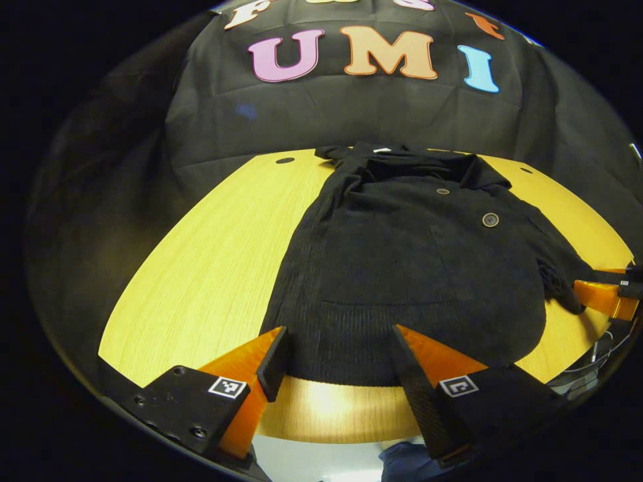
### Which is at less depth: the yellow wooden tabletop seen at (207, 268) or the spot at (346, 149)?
the yellow wooden tabletop seen at (207, 268)

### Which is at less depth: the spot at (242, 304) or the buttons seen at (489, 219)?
the spot at (242, 304)

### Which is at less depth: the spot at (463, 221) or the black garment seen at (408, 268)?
the black garment seen at (408, 268)

